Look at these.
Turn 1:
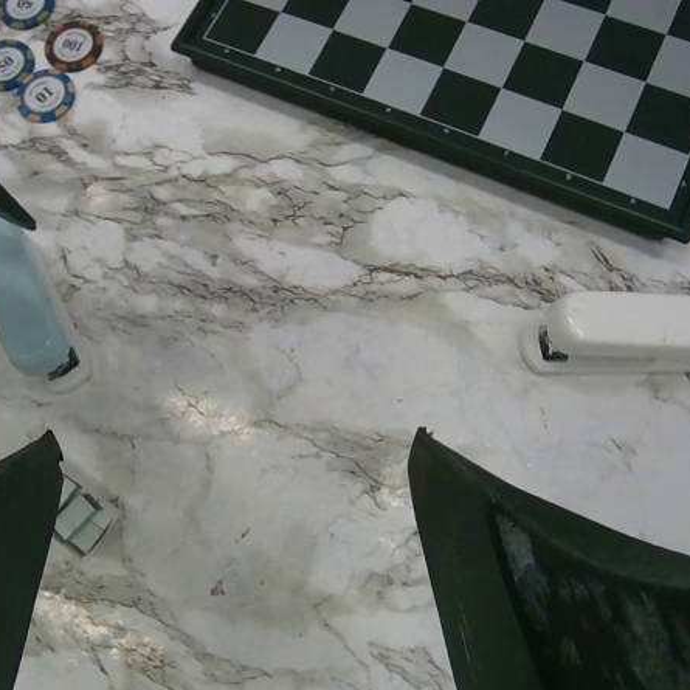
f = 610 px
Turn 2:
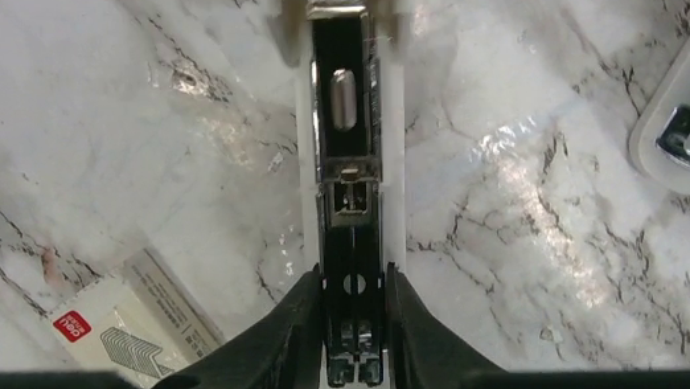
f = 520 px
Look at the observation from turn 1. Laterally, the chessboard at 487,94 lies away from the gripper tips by 0.140 meters right.
